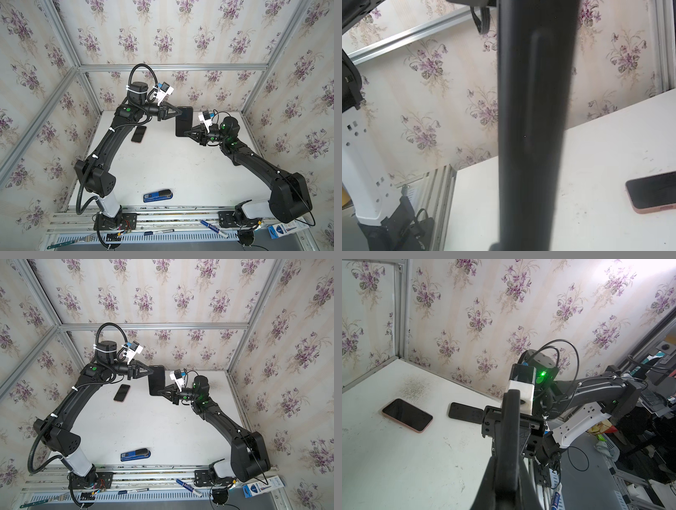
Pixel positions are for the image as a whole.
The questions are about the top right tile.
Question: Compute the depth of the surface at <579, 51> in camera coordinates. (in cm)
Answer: 73.9

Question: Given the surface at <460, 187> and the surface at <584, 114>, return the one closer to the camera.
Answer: surface at <460, 187>

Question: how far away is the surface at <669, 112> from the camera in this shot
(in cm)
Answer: 66.0

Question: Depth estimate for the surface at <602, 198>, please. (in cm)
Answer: 51.5

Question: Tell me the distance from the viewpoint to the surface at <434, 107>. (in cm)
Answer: 76.2

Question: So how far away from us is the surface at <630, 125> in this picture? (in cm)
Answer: 67.5

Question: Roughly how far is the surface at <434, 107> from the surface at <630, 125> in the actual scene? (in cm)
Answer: 55.7

